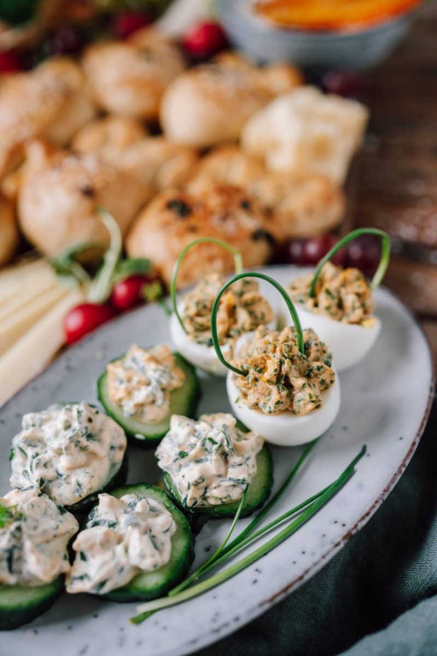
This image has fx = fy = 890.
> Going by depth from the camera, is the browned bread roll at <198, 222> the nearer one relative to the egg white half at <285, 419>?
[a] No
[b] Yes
a
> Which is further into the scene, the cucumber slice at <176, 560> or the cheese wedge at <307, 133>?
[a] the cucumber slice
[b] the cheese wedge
b
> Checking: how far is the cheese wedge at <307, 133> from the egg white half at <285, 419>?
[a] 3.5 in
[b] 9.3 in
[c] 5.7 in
b
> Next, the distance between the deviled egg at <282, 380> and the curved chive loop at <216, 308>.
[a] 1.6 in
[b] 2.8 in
a
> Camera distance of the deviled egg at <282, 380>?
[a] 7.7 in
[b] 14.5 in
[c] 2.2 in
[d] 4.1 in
b
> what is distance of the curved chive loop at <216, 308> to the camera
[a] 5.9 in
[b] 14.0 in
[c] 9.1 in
b
